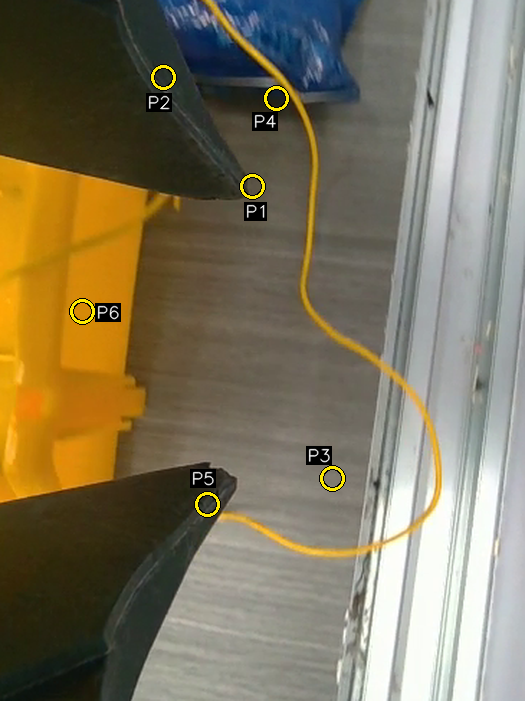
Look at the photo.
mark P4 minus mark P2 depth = 0.125 m.
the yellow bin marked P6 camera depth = 0.159 m.
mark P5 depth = 0.121 m.
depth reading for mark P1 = 0.215 m.
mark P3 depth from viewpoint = 0.200 m.
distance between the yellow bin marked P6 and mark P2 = 0.083 m.
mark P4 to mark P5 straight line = 0.162 m.
